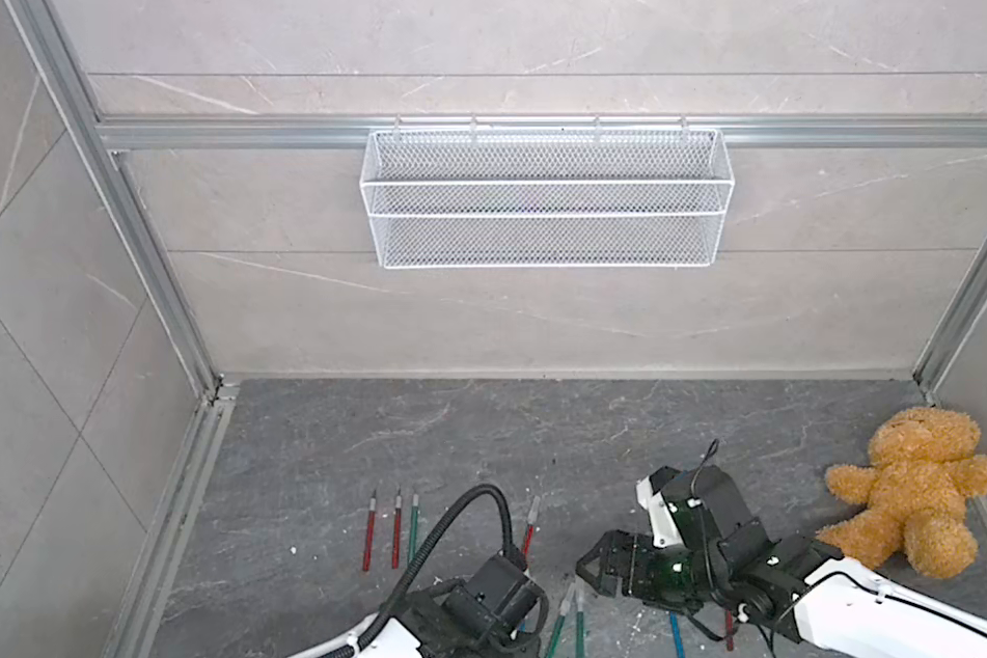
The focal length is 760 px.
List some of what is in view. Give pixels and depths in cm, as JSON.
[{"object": "green carving knife", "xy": [549, 652], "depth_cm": 93.5}, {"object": "white wire mesh basket", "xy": [430, 210], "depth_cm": 89.6}]
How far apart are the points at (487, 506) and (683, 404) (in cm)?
55.4
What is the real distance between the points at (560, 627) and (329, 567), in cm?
32.5
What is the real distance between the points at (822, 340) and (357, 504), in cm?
77.3
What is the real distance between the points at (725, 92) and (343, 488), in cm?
72.8
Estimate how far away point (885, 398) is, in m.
1.24
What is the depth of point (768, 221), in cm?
105.2
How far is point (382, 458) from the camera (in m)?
1.14
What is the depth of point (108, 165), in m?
0.95
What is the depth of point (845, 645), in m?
0.58
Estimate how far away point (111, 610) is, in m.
1.02
